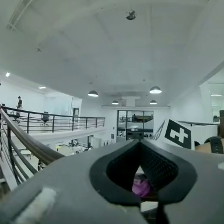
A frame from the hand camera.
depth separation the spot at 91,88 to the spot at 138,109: 4 ft
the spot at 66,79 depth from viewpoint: 14 ft
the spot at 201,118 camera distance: 6 ft
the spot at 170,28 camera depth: 4 ft
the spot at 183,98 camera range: 11 ft
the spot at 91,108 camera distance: 23 ft
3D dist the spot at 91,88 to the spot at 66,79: 7 ft
